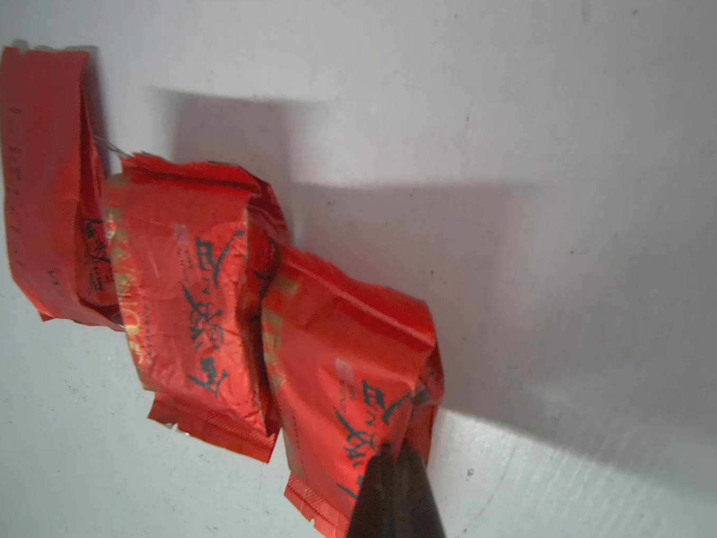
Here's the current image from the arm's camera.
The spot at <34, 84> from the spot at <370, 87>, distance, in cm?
13cm
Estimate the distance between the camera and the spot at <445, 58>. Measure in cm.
8cm
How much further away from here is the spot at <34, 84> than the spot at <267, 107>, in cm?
2cm
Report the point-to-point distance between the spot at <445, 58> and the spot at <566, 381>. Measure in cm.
8cm
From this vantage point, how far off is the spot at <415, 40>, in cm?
9cm
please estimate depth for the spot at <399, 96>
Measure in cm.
9cm
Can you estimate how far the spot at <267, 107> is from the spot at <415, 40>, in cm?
5cm
